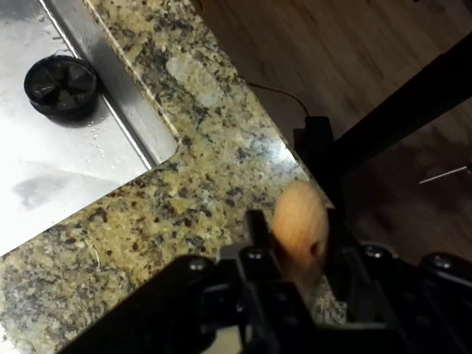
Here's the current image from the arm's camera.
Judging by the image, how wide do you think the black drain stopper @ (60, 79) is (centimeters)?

8.5 centimeters

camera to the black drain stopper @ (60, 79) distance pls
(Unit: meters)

0.496 meters

